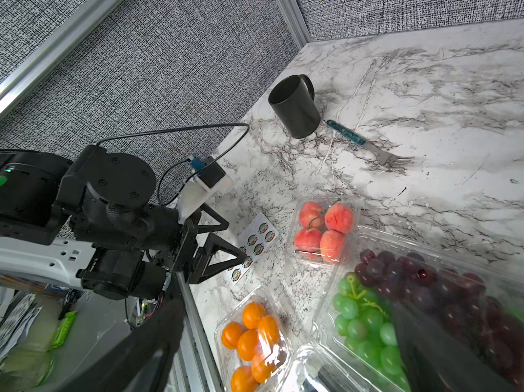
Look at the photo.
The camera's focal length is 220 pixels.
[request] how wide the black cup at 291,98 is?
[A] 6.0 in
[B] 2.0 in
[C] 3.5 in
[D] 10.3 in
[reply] [C]
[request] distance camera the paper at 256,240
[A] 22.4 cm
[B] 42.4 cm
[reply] [B]
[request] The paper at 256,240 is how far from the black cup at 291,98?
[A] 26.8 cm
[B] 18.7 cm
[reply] [A]
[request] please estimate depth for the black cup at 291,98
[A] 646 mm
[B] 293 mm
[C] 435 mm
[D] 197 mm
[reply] [C]
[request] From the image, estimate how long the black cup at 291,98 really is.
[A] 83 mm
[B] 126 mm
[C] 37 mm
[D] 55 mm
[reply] [B]
